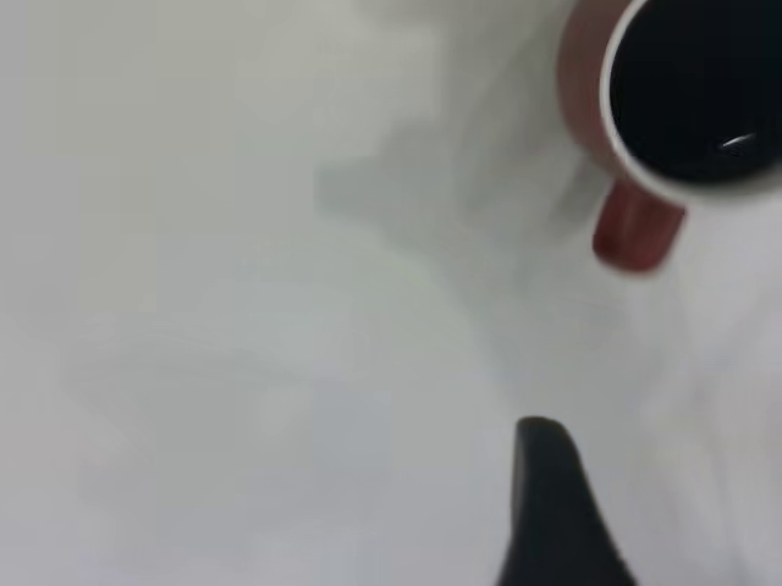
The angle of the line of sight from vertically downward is 23°.
